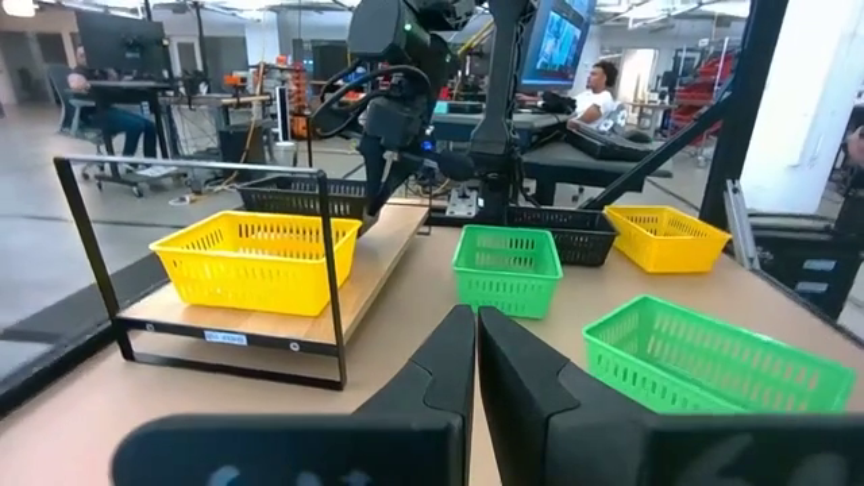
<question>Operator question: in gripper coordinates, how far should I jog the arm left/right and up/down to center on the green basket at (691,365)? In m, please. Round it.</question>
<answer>right: 0.24 m, down: 0.20 m</answer>
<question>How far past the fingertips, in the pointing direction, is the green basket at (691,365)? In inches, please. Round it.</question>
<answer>10 in</answer>
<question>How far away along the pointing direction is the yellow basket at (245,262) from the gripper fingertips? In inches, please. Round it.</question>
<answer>10 in</answer>
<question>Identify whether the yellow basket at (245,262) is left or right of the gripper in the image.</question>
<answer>left</answer>
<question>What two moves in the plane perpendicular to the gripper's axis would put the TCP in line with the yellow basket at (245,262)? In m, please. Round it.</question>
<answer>left: 0.18 m, down: 0.09 m</answer>
